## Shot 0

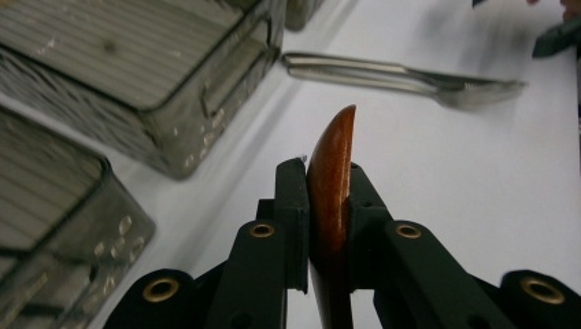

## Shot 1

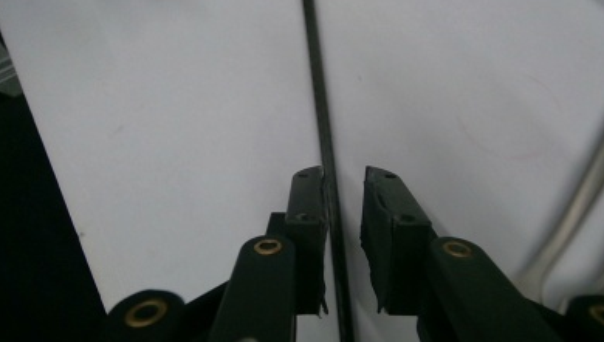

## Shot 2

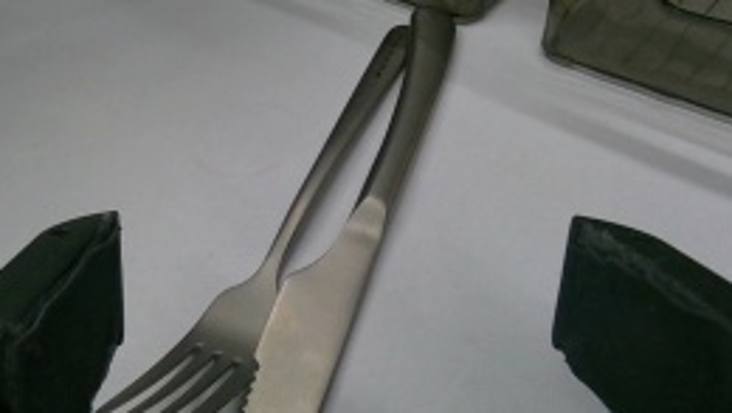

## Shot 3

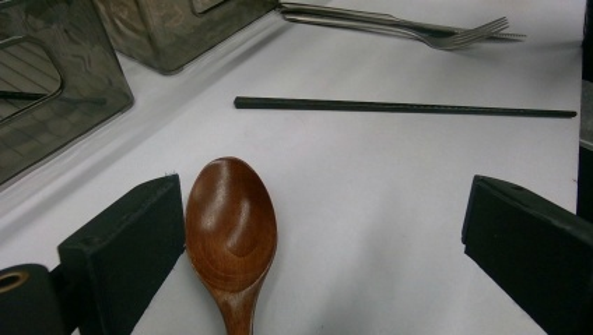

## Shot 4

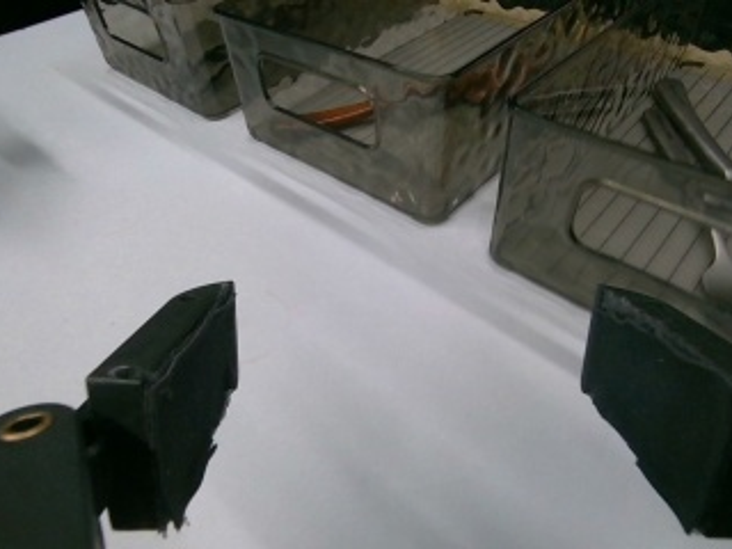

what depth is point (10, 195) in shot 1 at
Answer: 21.4 centimeters
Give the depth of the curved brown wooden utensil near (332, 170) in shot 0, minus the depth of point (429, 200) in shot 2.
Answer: -10.9 centimeters
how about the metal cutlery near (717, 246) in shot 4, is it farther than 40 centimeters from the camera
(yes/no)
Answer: no
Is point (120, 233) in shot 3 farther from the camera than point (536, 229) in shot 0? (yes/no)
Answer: no
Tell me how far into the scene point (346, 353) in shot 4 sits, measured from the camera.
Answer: 19.8 centimeters
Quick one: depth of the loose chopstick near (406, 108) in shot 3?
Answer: 21.2 centimeters
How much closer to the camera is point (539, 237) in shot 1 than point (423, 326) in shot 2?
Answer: 5.0 centimeters
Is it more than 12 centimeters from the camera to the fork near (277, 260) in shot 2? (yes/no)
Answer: yes
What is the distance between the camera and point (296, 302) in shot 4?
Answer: 21.7 centimeters
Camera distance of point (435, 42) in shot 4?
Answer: 39.2 centimeters
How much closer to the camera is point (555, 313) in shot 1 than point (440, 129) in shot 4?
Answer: 14.9 centimeters
